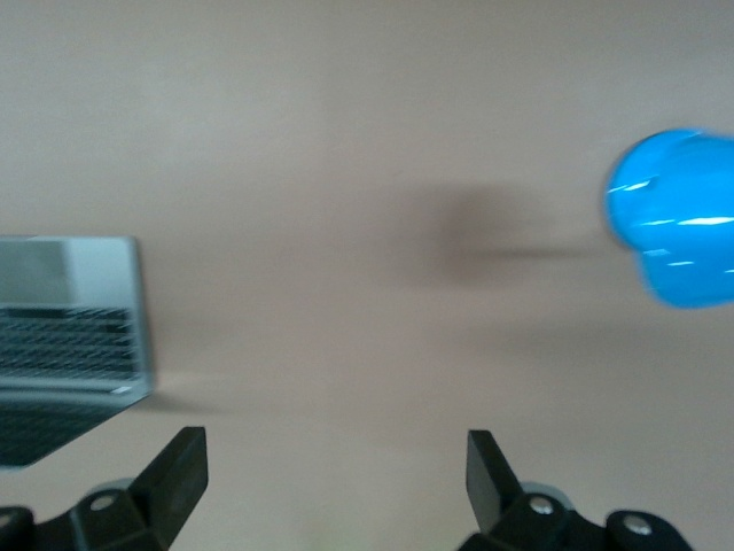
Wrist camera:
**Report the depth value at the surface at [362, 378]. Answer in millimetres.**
about 578 mm

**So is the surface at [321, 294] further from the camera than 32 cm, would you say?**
yes

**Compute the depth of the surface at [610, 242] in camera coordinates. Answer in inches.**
about 20.4 in

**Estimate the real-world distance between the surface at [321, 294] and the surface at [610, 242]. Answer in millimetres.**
about 350 mm

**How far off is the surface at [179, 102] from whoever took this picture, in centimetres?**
about 51.0 cm

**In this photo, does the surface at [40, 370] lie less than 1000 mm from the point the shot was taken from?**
yes

